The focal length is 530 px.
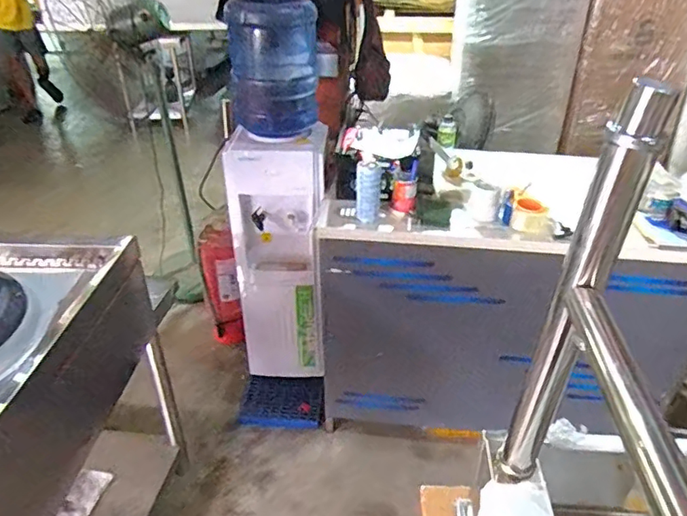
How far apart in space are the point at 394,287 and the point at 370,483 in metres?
0.702

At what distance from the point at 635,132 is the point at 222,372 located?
2.178 meters

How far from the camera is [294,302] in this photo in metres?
1.994

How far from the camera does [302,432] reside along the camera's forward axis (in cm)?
198.8

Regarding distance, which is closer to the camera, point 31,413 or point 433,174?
point 31,413

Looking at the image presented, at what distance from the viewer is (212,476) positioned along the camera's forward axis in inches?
71.46

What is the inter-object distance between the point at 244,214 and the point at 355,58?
2.435 feet

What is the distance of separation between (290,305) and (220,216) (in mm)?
440

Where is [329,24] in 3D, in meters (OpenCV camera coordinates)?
(-0.047, -0.817, 1.871)

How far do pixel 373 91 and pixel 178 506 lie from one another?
165.2 cm

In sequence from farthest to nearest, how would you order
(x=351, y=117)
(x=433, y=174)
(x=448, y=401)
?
(x=351, y=117) → (x=448, y=401) → (x=433, y=174)

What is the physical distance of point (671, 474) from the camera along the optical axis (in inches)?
12.60

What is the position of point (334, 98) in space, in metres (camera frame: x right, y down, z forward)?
(-0.034, -0.617, 2.061)

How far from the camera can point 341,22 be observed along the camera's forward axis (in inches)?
74.22

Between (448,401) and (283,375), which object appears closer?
(448,401)

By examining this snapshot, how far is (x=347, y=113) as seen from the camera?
2088 mm

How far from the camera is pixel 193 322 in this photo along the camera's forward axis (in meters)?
2.469

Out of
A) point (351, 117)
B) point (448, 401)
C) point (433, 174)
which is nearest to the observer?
point (433, 174)

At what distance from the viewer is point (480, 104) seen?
2134 mm

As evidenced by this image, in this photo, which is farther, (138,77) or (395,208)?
(138,77)

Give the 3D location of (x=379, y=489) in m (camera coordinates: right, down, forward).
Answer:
(0.121, 0.784, 1.775)

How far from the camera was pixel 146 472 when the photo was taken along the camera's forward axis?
1662 millimetres

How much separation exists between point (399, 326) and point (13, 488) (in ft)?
3.845
